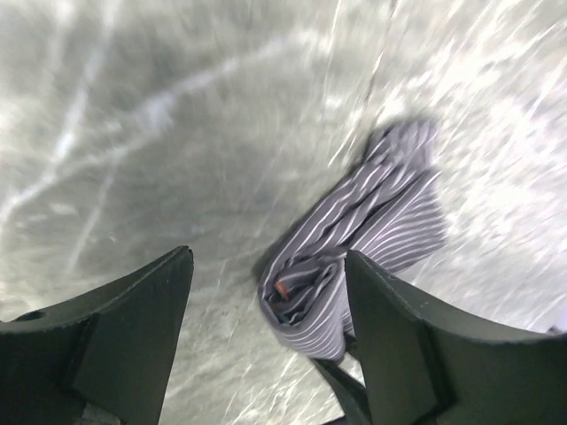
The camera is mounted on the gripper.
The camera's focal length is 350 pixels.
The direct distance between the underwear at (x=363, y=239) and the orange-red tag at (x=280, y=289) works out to 6.3 cm.
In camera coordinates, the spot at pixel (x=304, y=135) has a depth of 18.7 cm.
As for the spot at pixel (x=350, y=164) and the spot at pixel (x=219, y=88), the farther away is the spot at pixel (x=350, y=164).
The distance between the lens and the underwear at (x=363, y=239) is 22.5 cm.
